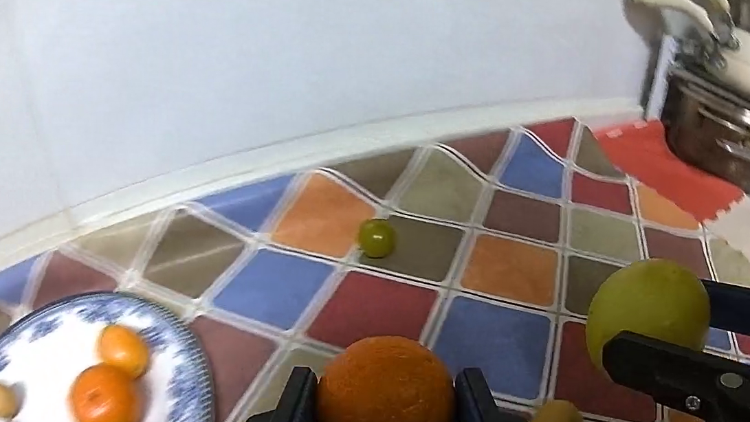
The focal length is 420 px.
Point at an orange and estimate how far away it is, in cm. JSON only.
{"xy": [384, 394], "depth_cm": 9.8}
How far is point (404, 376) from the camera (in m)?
0.101
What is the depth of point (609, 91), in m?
0.481
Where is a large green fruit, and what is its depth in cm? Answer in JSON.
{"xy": [656, 298], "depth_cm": 12.5}
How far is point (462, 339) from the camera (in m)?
0.249
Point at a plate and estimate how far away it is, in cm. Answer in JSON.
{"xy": [40, 351], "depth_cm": 22.1}
